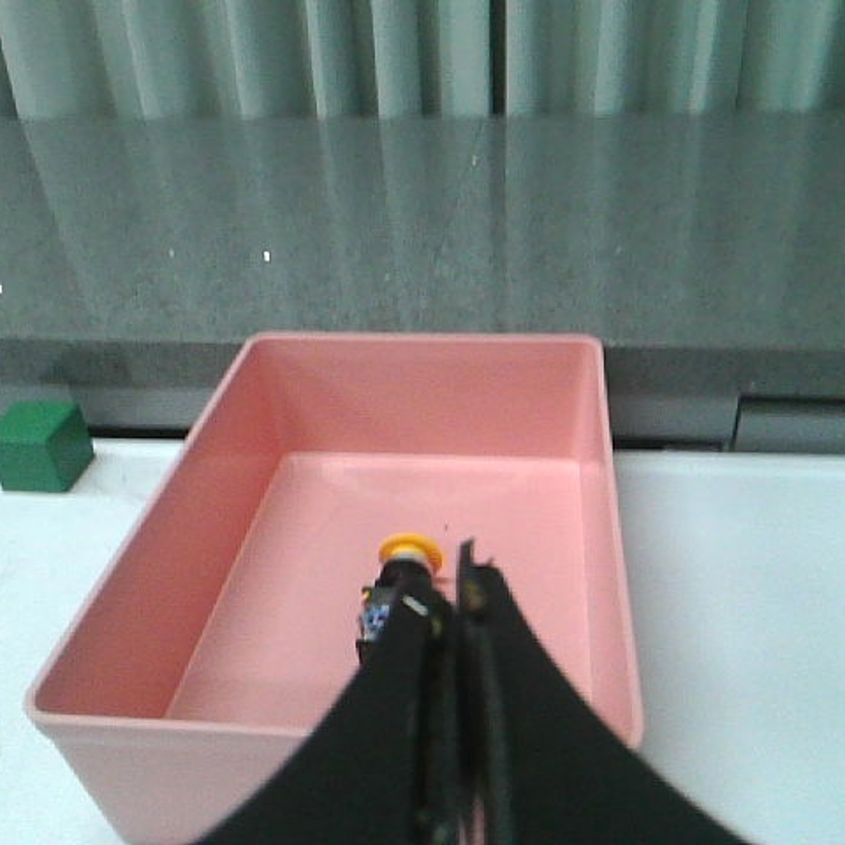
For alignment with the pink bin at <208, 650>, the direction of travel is left.
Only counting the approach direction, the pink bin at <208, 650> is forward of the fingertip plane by 31.2 centimetres.
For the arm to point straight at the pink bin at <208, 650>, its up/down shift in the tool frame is 23.3 centimetres down.
